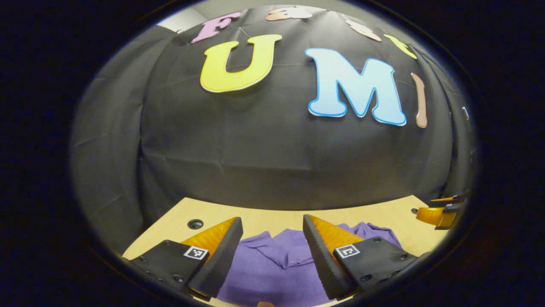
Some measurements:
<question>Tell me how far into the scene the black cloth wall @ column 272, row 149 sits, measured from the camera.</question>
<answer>38.8 centimeters</answer>
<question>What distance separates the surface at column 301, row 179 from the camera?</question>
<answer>41.2 centimeters</answer>
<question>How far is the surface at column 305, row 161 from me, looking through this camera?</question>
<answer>39.5 centimeters</answer>
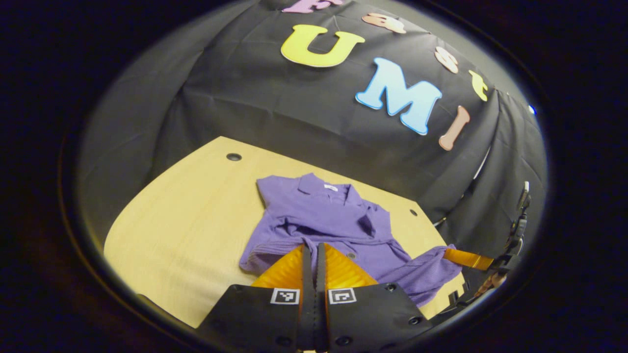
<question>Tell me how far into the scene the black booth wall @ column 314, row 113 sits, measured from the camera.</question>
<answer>54.5 centimeters</answer>
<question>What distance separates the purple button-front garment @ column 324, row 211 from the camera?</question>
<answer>43.0 centimeters</answer>
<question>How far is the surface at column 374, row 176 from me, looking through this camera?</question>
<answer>72.9 centimeters</answer>
